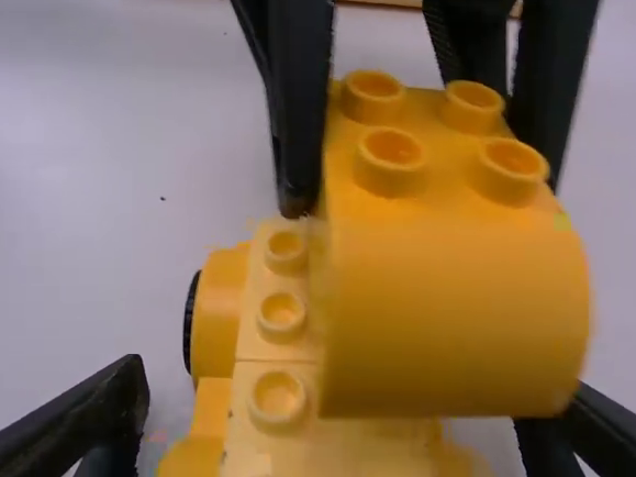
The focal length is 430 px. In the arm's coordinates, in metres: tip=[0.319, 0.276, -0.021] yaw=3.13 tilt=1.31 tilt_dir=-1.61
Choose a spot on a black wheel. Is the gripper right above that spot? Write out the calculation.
Black wheel: at (197, 276)
Where the gripper would land: (329, 376)
Gap right in the image ~ -0.032 m
Gap up in the image ~ 0.020 m
Image right, in the arm's axes = (cos(yaw), sin(yaw)) = (cos(3.13), sin(3.13)) = (-1.000, 0.012)
Image up, in the arm's axes = (-sin(yaw), cos(yaw)) = (-0.012, -1.000)
Move = gap right * image right + gap up * image up = -0.032 * (-1.000, 0.012) + 0.020 * (-0.012, -1.000) = (0.032, -0.020) m
Goal = tip + move = (0.319, 0.276) + (0.032, -0.020) = (0.351, 0.256) m
Length of the move = sqrt(0.032**2 + (-0.020)**2) = 0.038 m
Lined up (within 0.02 m)? 0.038 >= 0.02, so no
